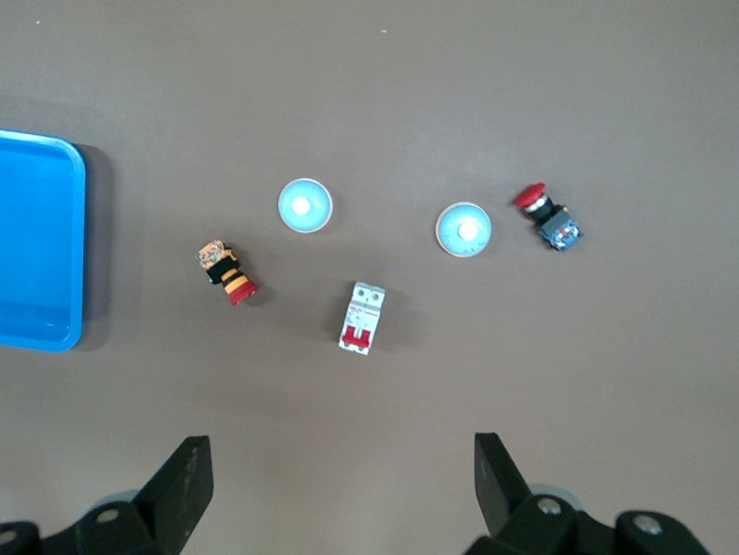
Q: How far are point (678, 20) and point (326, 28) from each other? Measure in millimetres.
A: 388 mm
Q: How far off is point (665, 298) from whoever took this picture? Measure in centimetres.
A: 53.8 cm
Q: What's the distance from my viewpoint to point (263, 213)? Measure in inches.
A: 21.5 in
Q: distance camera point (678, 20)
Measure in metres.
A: 0.485 m
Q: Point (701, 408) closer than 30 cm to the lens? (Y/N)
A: N
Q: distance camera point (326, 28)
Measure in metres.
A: 0.506 m
